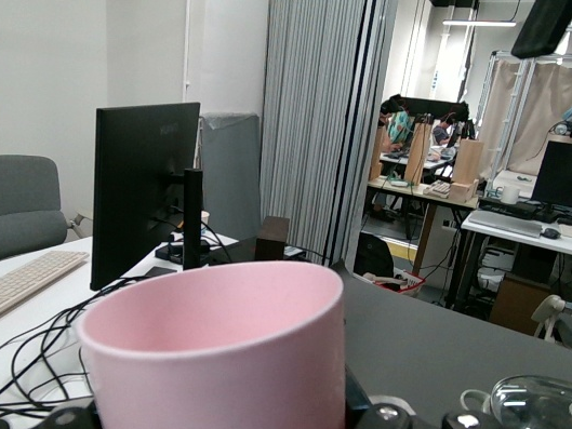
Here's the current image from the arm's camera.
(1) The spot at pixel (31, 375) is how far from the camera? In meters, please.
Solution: About 0.698 m from the camera.
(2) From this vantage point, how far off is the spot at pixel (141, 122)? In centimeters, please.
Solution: I'd say 77.2 cm.
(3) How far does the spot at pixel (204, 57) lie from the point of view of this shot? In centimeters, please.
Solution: 212.2 cm, roughly.
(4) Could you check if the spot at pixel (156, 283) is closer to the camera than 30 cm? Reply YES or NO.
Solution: YES
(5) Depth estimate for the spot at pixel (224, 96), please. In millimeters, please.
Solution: The camera is 2333 mm from the spot at pixel (224, 96).
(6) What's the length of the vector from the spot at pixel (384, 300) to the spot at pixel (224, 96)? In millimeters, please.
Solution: ~1604 mm
